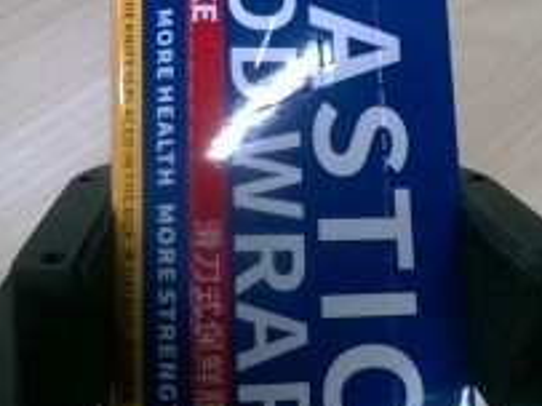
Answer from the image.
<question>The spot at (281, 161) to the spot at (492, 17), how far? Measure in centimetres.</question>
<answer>~21.1 cm</answer>
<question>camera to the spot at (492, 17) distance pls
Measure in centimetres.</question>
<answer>~25.8 cm</answer>
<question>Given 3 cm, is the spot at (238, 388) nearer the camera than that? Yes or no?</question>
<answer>no</answer>
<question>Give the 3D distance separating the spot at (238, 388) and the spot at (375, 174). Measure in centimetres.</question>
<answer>~3.6 cm</answer>
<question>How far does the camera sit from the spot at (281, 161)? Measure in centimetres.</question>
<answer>~8.6 cm</answer>
